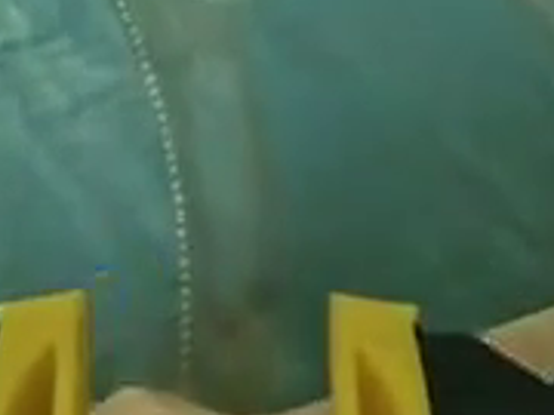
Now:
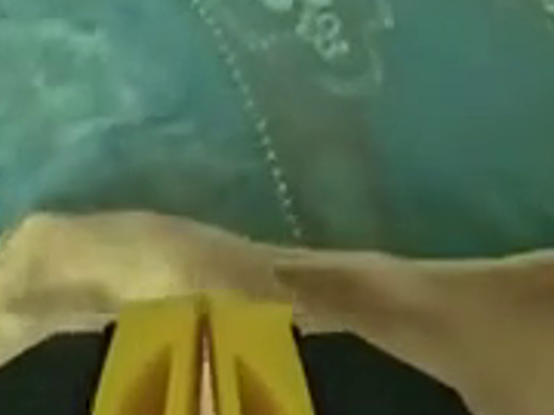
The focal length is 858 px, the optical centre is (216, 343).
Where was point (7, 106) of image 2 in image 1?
out of view
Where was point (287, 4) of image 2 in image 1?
out of view
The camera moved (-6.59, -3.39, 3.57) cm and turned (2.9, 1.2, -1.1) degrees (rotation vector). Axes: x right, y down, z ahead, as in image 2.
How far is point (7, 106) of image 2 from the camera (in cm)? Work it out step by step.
Same point in image 1: out of view, so can't triangulate
Depth by eye ≈ 34.1 cm
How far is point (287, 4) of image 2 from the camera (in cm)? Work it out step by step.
Same point in image 1: out of view, so can't triangulate
Depth by eye ≈ 40.2 cm
